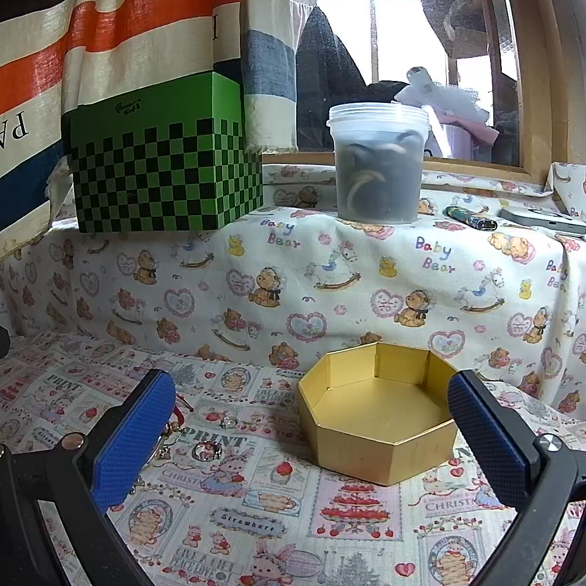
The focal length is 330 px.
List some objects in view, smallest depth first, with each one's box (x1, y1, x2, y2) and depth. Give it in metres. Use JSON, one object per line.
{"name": "green checkered box", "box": [68, 72, 262, 233], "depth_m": 0.239}
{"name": "gold octagonal box", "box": [298, 343, 457, 486], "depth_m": 0.243}
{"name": "clear plastic bucket", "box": [328, 102, 430, 224], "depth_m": 0.252}

